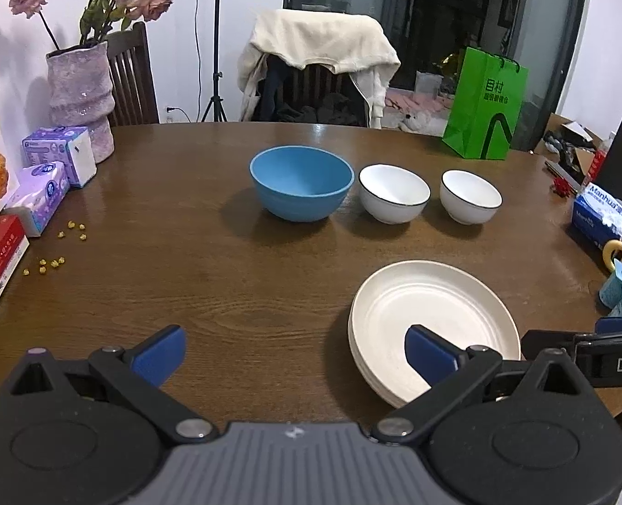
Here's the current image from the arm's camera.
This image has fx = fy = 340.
* **the spot at pixel (257, 82) z-depth:** 1314 mm
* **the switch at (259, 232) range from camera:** switch not visible
* **wooden table in view:** Y
